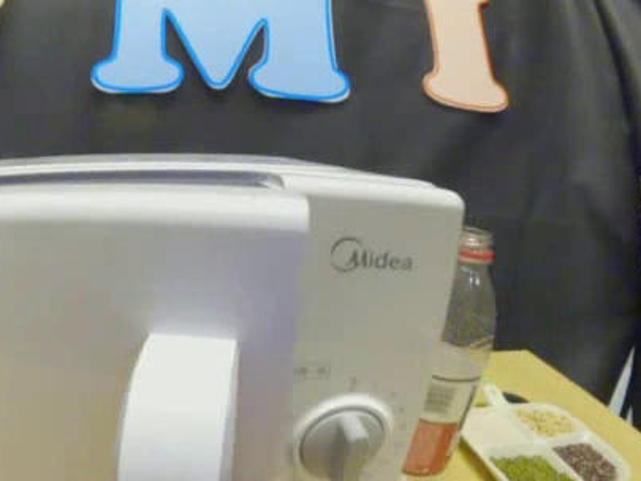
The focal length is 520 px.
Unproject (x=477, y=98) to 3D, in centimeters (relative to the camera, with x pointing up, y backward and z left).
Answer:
(29.0, -84.2, -29.0)

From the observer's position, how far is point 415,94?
798mm

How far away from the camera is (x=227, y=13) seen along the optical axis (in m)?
0.672

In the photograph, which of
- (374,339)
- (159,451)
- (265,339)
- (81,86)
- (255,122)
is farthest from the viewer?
(255,122)

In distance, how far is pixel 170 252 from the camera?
10.1cm

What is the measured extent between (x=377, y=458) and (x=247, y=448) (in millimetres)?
132

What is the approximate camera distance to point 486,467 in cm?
42.4

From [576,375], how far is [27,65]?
118.7 centimetres

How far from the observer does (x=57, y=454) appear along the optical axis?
104 mm

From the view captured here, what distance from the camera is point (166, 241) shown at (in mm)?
100

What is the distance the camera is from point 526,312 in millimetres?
911

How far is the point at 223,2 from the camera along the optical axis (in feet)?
2.189

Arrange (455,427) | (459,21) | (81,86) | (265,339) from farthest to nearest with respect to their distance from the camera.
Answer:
1. (459,21)
2. (81,86)
3. (455,427)
4. (265,339)

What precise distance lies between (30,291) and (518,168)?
91.1 cm

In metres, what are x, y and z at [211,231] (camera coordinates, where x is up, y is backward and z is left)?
(0.002, -0.102, 0.022)

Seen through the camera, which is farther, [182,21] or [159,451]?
[182,21]

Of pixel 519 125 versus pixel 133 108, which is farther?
pixel 519 125

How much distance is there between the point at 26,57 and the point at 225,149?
0.312 m

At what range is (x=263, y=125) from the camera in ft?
2.339

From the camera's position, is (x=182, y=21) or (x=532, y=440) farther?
(x=182, y=21)

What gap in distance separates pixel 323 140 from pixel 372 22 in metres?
0.256

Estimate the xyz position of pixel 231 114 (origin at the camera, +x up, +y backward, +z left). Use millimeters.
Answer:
(205, -693, 114)

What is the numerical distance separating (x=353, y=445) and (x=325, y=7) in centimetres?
74.3
